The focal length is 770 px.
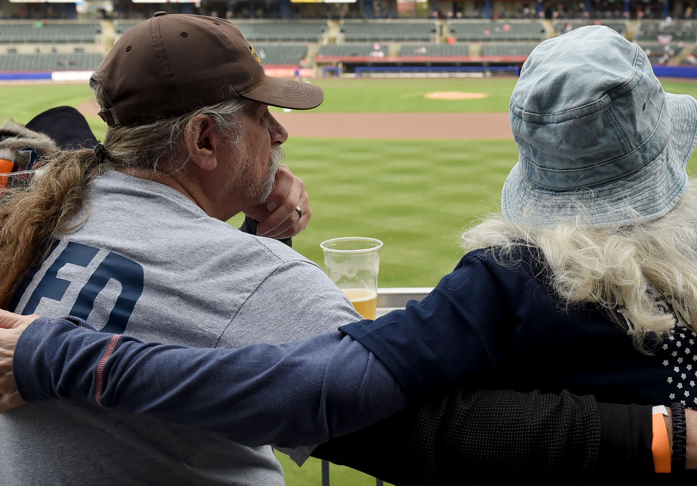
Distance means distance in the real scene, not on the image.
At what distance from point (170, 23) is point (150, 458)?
791mm

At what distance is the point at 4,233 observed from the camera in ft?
4.53

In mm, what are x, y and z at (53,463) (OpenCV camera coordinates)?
(-471, 353, 1305)

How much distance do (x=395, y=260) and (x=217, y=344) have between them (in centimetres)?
794

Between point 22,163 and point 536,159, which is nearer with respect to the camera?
point 536,159

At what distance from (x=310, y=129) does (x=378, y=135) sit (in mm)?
1902

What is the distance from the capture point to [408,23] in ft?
132

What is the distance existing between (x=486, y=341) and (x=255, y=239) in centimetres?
45

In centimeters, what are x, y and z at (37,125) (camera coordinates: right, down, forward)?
(-85, -33, 222)

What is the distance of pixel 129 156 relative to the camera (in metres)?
1.50

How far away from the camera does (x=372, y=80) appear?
103 feet

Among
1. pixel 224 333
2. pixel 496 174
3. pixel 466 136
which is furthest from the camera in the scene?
pixel 466 136

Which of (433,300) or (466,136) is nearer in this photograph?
(433,300)

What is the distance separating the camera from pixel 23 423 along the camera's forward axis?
131 cm

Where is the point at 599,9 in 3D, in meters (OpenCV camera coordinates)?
(13.81, -12.88, 41.37)

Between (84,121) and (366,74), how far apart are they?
33143 mm

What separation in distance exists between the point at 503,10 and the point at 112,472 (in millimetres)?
43776

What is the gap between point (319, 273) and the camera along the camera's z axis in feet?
4.35

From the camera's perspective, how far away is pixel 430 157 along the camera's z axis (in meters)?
14.7

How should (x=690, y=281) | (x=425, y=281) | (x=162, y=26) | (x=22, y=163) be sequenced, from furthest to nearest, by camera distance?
(x=425, y=281) → (x=22, y=163) → (x=162, y=26) → (x=690, y=281)

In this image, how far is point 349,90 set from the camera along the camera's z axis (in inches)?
1067

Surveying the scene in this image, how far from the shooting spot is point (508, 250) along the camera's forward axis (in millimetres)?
1117

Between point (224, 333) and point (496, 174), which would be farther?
point (496, 174)
